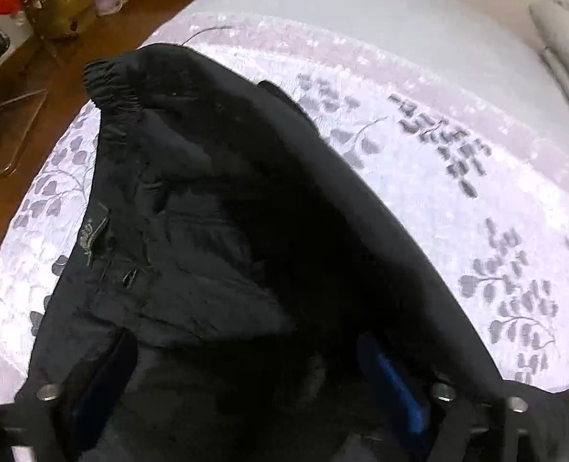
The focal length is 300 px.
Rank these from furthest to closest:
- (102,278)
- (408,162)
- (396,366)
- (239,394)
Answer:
(408,162), (102,278), (239,394), (396,366)

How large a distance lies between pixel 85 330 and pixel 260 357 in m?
0.138

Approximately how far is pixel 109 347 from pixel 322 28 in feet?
1.895

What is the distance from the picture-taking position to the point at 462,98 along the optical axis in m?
0.430

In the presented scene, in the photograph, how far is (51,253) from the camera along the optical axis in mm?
209

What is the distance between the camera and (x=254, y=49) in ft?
1.262

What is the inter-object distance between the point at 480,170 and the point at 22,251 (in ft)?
1.847

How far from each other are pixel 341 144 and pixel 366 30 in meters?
0.371

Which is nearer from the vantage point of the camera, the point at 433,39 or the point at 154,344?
the point at 154,344

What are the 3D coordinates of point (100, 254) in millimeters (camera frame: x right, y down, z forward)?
(-155, 18, 214)

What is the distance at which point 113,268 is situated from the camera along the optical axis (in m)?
0.211

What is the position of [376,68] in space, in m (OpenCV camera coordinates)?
(0.155, -0.263, 0.408)

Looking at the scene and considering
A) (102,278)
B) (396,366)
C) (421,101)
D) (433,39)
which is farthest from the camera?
(433,39)

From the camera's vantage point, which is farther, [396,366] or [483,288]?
[483,288]

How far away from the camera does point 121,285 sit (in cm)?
20.5

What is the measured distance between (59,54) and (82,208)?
5.540 feet

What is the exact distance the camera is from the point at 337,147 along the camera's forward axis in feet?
1.013

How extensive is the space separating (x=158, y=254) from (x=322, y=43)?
0.421m

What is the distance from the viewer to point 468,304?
24.6 centimetres

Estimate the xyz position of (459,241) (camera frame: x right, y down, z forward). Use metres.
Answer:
(0.189, 0.007, 0.277)

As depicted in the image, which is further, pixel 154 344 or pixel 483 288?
pixel 483 288

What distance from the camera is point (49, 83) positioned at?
1002 millimetres

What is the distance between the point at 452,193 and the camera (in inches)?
12.12
